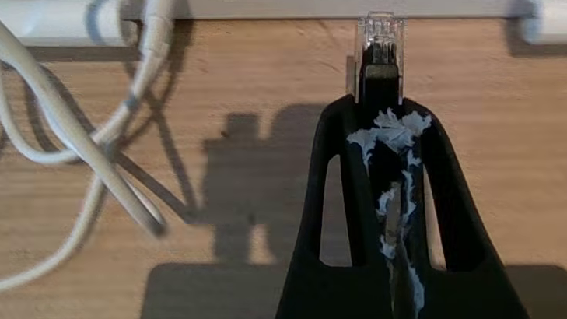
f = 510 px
> How far off is the surface at (222, 224) from whoever took this picture, in meters? Just the number.
0.143
> Depth reading at the surface at (543, 282), in meters? Just the number.
0.128
> I'd like the distance from the camera to the surface at (390, 192). Answer in meters. Just the number.
0.102
> Tell me how far into the scene the surface at (148, 283) sits, measured from the camera. Answer in meters. Just the number.
0.139
> Does the surface at (550, 13) fall at a range of less than 0.3 m from the camera? Yes or no?
Yes
> what is distance of the surface at (155, 27) to the camera
Answer in meters. Just the number.
0.143
> Say how far the surface at (222, 224) is from the surface at (390, 192). Answer in meters. Just the number.
0.057
> Any idea how far the surface at (148, 283) is from the surface at (550, 13), in meters? Just the number.
0.132
